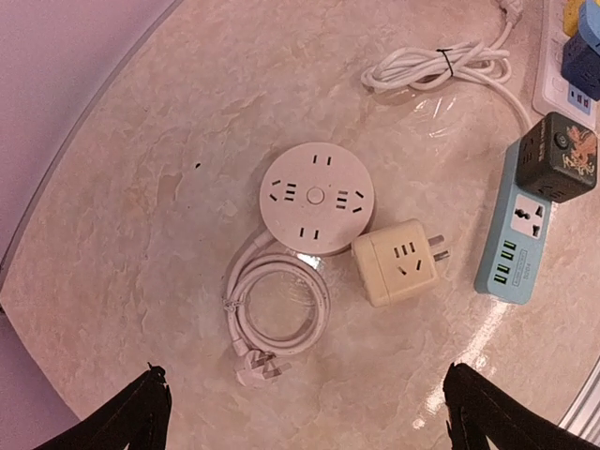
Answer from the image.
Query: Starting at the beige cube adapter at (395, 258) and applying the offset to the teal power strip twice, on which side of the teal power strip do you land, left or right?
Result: Right
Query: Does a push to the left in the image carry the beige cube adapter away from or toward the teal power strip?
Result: Away from
